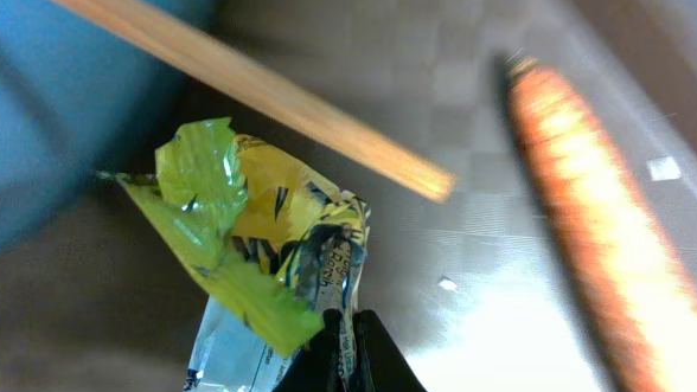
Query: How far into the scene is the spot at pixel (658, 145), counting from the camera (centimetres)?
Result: Close to 11.4 centimetres.
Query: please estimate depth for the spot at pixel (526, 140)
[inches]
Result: I'd estimate 4.2 inches.
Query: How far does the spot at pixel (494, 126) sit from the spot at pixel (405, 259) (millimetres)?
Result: My estimate is 48 millimetres.
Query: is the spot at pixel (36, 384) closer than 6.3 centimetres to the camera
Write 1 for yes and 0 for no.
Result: 0
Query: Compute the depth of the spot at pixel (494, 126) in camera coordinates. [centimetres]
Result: It's about 11.5 centimetres away.
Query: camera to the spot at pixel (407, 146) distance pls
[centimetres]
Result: It's roughly 11.5 centimetres from the lens.
